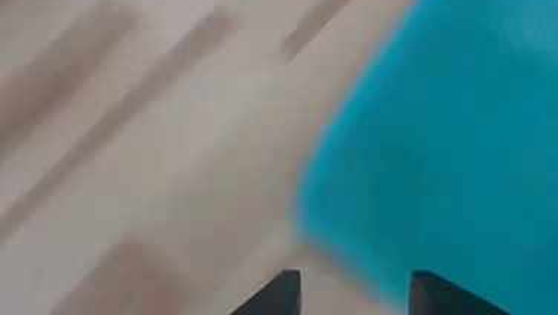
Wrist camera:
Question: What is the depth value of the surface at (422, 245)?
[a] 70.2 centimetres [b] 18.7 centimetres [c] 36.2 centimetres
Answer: [b] 18.7 centimetres

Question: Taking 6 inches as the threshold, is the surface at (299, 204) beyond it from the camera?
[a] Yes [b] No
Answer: [a] Yes

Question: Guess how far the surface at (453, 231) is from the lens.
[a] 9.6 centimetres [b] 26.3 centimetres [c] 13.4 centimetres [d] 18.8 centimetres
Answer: [d] 18.8 centimetres

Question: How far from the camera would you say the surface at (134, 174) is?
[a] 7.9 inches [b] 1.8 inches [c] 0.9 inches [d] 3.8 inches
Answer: [a] 7.9 inches

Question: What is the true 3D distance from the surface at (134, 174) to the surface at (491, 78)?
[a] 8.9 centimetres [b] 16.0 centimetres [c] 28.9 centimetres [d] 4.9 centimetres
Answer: [b] 16.0 centimetres

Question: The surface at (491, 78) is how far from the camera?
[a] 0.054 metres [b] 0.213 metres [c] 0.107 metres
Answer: [b] 0.213 metres

